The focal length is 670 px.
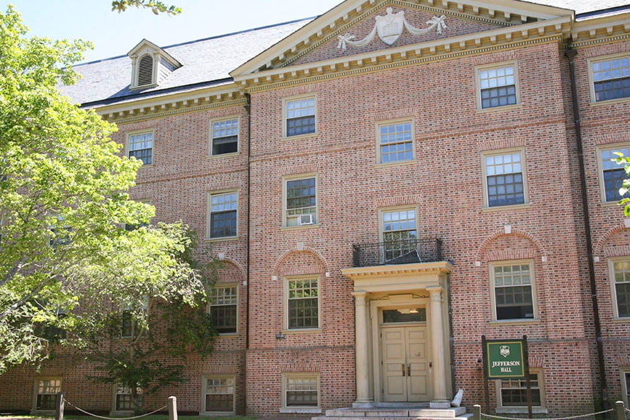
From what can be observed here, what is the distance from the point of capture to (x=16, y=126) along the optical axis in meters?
16.2

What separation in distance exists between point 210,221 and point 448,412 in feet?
37.1

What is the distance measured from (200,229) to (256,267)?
2.95 metres

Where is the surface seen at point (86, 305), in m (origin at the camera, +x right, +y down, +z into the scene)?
(-8.02, 3.34, 23.62)

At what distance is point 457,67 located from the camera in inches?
849

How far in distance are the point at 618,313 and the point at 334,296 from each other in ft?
27.2

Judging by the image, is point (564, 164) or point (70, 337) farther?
point (70, 337)

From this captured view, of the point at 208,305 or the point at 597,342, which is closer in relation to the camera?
the point at 597,342

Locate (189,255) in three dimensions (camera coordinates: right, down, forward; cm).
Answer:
(-421, 155, 2266)

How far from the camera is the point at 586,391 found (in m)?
18.0

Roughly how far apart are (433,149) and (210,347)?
384 inches

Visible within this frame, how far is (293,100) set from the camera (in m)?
23.7

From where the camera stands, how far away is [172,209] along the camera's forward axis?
24.9 m

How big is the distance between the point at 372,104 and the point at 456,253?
18.8 ft

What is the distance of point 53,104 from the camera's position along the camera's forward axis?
16.5m

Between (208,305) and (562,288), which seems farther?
(208,305)

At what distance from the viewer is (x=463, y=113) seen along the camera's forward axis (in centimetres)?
2120

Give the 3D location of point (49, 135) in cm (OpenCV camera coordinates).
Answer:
(-664, -187, 1681)

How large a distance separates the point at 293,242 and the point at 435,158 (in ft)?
17.6

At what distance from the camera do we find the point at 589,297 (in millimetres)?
19078

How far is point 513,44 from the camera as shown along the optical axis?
826 inches
